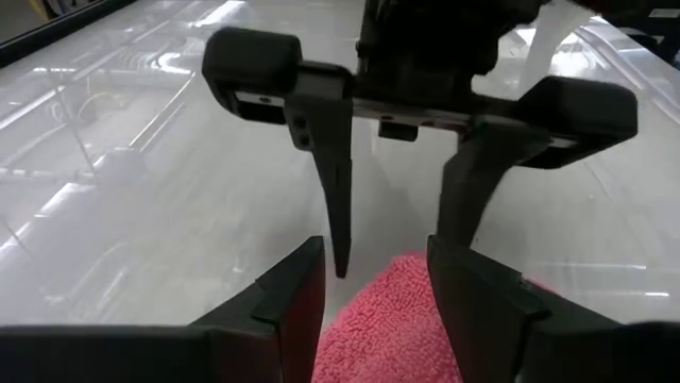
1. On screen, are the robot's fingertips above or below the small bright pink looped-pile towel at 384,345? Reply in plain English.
In the image, the robot's fingertips are above the small bright pink looped-pile towel at 384,345.
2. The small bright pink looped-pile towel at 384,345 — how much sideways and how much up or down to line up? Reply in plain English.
Aligning the claw with the small bright pink looped-pile towel at 384,345 in the end effector's frame takes 8 mm to the right and 56 mm down.
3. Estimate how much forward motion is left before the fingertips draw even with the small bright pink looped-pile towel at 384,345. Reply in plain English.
To be level with the small bright pink looped-pile towel at 384,345, the gripper must still advance 21 mm.
